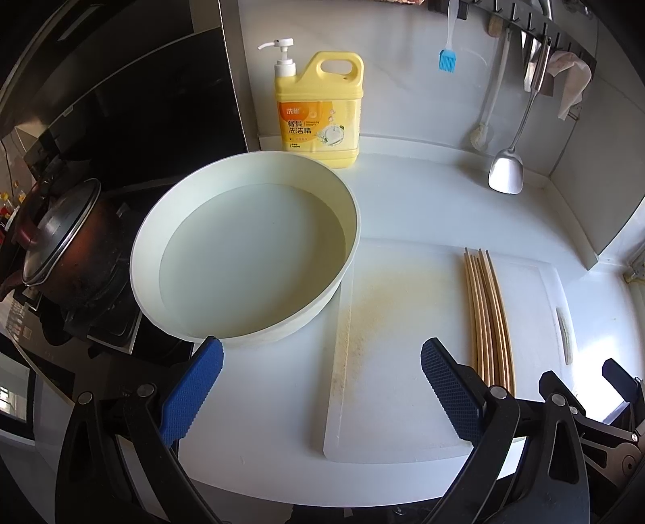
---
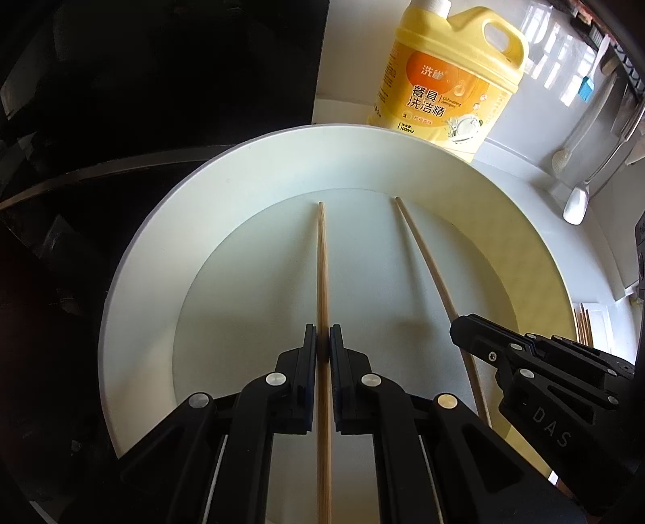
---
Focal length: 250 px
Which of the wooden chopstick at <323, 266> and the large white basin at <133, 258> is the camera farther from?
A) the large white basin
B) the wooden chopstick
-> B
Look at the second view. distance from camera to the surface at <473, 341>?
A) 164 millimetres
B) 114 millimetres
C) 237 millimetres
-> B
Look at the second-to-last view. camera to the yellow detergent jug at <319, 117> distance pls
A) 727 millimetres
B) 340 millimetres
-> B
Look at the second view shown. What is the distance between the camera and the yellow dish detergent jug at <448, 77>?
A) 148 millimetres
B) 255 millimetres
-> A
